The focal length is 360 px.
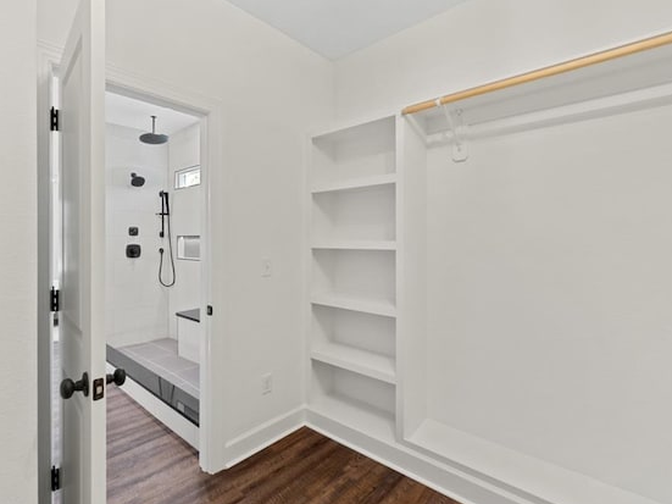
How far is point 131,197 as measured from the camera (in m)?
4.21

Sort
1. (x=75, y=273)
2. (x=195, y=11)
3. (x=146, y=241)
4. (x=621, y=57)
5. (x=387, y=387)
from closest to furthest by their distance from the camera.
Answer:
(x=75, y=273) → (x=621, y=57) → (x=195, y=11) → (x=387, y=387) → (x=146, y=241)

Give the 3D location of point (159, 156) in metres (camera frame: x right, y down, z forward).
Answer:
(-2.25, -1.21, 4.46)

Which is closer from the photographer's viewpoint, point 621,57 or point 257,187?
point 621,57

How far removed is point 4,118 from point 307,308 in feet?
6.24

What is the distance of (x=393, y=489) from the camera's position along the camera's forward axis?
186cm

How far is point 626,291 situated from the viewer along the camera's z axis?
162cm

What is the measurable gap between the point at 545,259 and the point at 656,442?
2.90 feet

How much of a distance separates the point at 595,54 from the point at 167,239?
4.47m

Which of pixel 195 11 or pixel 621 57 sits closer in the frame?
pixel 621 57

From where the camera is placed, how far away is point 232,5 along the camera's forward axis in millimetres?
2050

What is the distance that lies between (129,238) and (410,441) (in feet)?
12.6

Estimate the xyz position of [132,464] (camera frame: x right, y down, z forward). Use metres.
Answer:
(-1.18, 1.23, 2.05)

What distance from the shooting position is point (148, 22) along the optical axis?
170cm

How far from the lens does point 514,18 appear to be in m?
1.89

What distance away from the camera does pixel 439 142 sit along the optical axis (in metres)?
2.15

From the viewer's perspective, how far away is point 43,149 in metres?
1.35

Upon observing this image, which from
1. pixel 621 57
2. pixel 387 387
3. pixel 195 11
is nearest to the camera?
pixel 621 57

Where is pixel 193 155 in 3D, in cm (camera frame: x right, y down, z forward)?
(-168, -113, 414)

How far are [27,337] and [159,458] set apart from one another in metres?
1.58

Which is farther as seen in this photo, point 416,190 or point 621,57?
point 416,190

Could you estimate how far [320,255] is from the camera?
8.50ft

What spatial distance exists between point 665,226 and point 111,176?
4764mm
